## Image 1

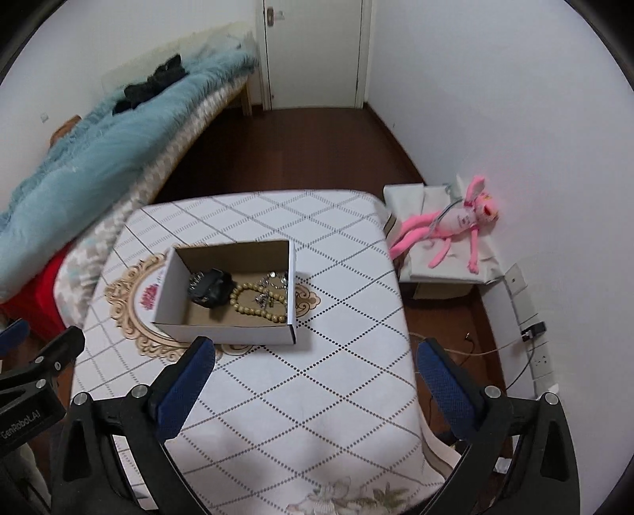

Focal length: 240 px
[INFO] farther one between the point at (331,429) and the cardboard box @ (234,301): The cardboard box @ (234,301).
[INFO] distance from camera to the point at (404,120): 1186 millimetres.
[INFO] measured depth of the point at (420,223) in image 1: 731 millimetres.
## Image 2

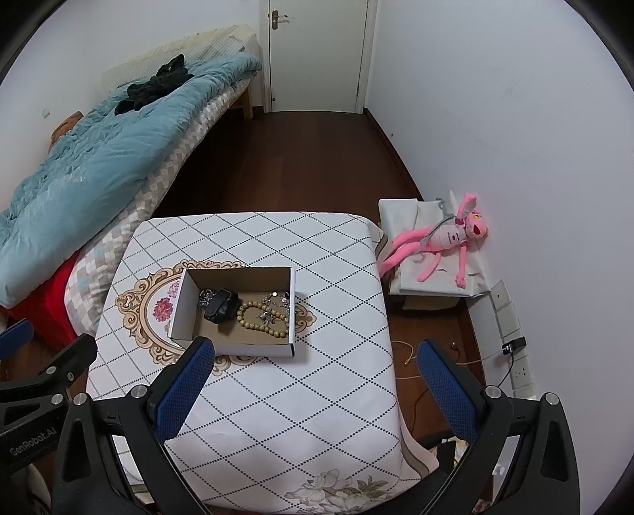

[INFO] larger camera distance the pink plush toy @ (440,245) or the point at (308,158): The point at (308,158).
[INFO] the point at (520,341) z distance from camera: 467 millimetres.
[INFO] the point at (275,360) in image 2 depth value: 344 millimetres.
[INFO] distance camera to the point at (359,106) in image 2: 1859 millimetres.
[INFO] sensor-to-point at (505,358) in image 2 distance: 550 millimetres.
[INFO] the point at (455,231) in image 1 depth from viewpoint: 696 millimetres.
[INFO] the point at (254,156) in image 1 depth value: 1352 millimetres.
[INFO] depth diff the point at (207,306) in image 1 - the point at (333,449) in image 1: 70 millimetres.
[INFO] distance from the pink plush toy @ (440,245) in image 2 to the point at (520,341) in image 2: 420 millimetres.
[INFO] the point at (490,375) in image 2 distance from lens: 610 millimetres.
